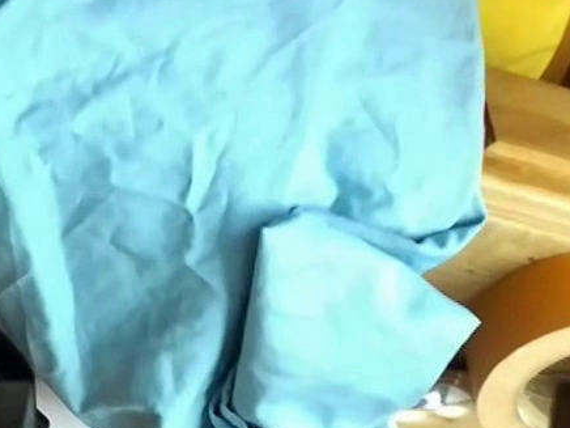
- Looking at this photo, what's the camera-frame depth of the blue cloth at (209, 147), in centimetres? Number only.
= 41.5
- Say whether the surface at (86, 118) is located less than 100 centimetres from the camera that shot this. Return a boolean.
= true
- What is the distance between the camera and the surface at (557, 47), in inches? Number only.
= 30.3
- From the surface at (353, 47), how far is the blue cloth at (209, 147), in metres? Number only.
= 0.088
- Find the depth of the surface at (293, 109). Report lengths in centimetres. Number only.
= 42.9
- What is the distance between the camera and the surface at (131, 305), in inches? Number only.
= 17.5
